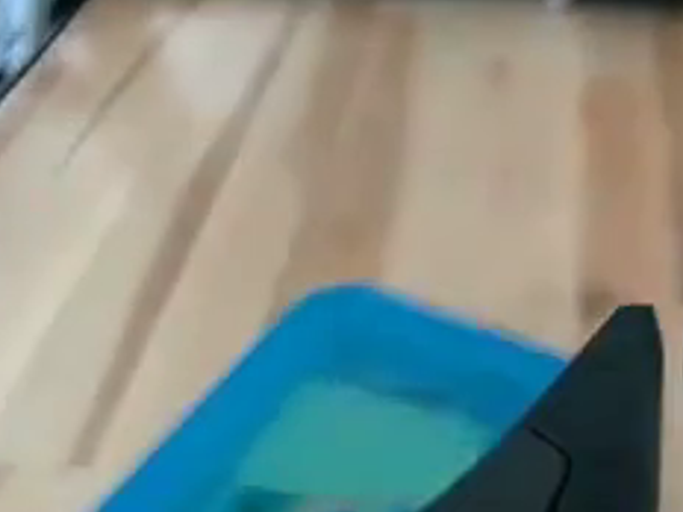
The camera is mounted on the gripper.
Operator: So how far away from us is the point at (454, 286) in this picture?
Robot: 0.432 metres
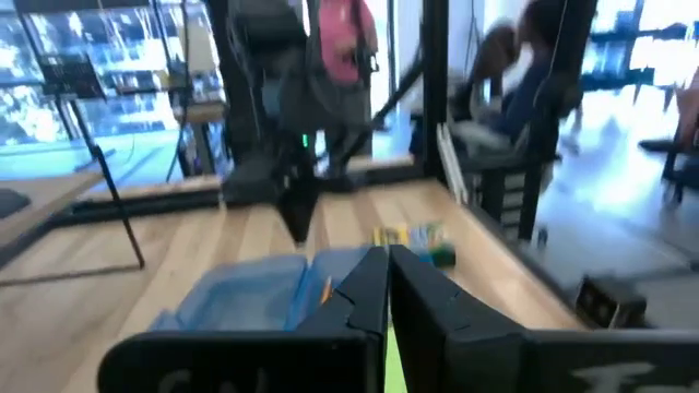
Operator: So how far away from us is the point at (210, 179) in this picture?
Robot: 0.784 metres
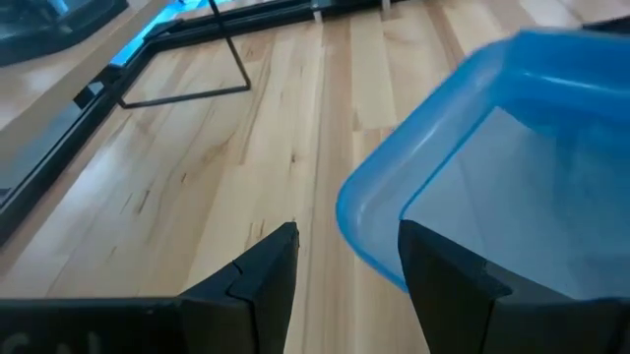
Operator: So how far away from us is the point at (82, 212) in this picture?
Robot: 0.334 metres
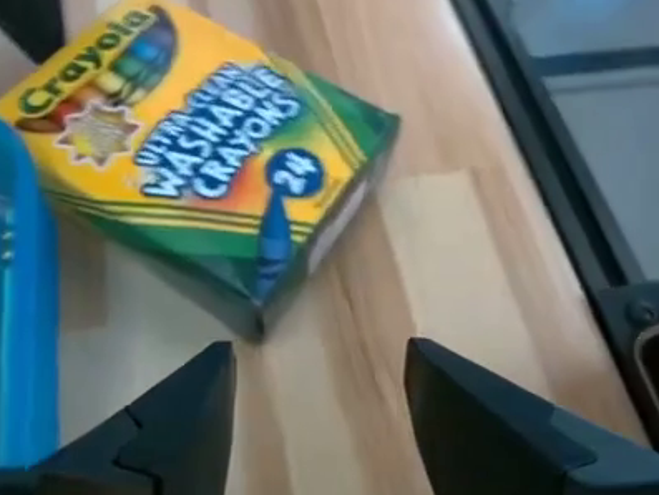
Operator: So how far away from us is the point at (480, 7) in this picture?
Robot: 0.211 metres
